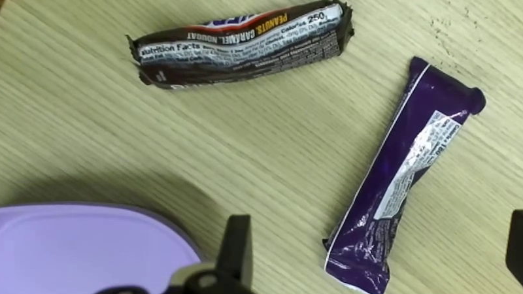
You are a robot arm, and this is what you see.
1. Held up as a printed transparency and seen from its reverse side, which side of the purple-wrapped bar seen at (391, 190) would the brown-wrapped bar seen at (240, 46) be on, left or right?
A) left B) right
B) right
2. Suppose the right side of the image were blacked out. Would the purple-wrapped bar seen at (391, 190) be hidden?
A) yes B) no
A) yes
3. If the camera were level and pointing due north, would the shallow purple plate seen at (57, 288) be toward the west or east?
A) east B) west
B) west
